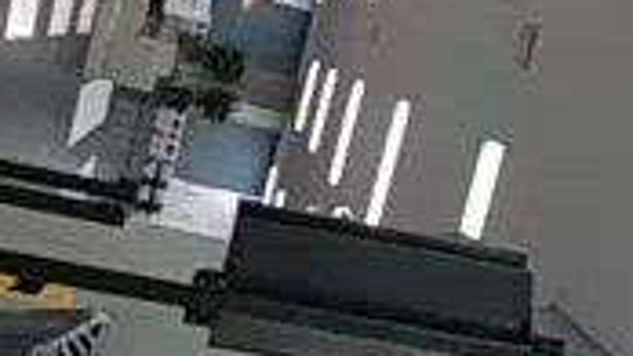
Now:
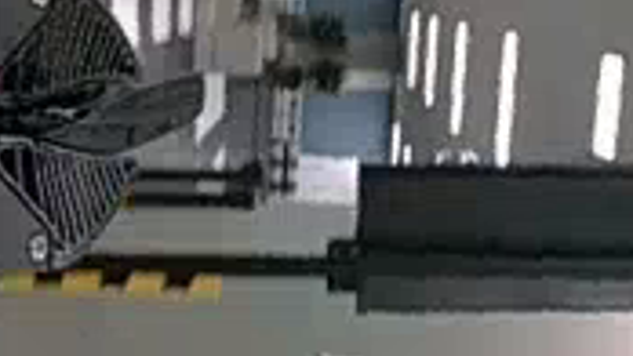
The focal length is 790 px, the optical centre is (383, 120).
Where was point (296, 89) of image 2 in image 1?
[182, 111]
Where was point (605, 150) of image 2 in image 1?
[472, 230]
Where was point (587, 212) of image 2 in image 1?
[445, 286]
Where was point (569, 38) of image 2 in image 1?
[459, 117]
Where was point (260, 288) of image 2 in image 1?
[110, 306]
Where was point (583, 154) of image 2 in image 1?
[451, 229]
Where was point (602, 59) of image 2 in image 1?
[483, 145]
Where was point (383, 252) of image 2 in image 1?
[244, 293]
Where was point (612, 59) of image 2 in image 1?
[494, 147]
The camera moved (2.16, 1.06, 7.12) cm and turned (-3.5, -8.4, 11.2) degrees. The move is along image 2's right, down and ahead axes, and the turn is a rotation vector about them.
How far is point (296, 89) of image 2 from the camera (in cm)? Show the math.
Same point in image 1: (182, 111)
Lens distortion: small
Corrected for the turn = (182, 111) rotated by (3.5, 8.4, -11.2) degrees = (298, 91)
Shift in x = 298 - 296 = 2 px, too small to triangulate
Estimated depth: about 1204.9 cm
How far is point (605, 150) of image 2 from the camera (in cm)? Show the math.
Same point in image 1: (472, 230)
Lens distortion: small
Corrected for the turn = (472, 230) rotated by (3.5, 8.4, -11.2) degrees = (606, 153)
Shift in y = 153 - 150 = 3 px, too small to triangulate
Estimated depth: about 441.8 cm
